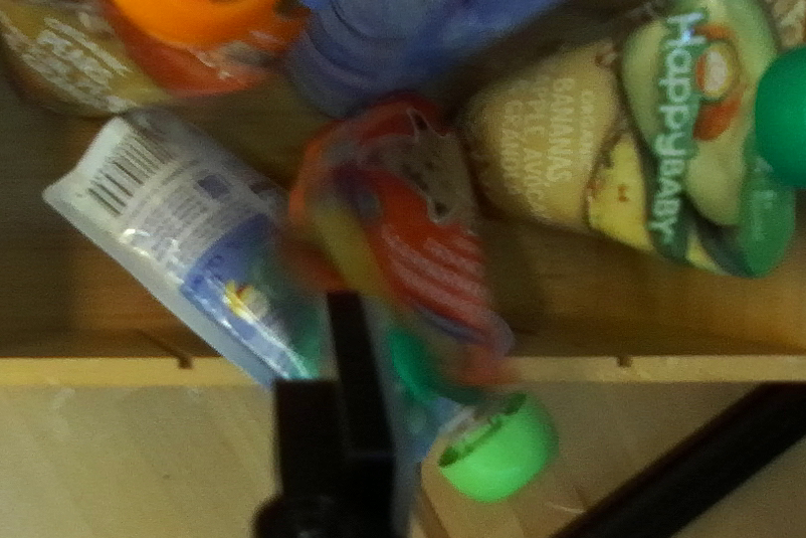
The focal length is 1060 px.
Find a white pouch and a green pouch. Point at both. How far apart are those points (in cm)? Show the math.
White pouch: at (178, 224), depth: about 28.9 cm
Green pouch: at (621, 154), depth: about 28.5 cm
Gap in the image plane: about 12.1 cm
Depth gap = 28.9 - 28.5 = 0.4 cm
Total distance = sqrt(gap in the image plane^2 + depth gap^2) = sqrt(12.1^2 + 0.4^2) = 12.1 cm
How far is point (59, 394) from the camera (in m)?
0.350
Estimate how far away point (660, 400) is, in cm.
42.9
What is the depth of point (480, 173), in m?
0.340
